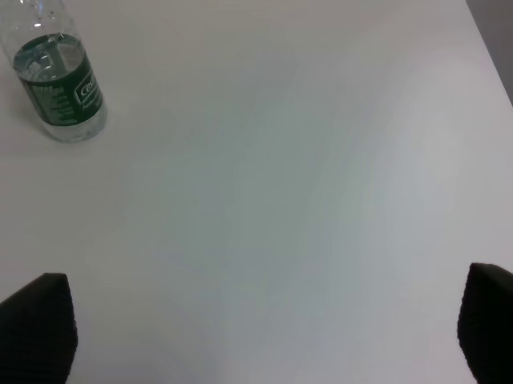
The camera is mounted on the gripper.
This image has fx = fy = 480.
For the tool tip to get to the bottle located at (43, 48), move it 16.5 centimeters to the left, 3.5 centimeters up and 28.9 centimeters forward.
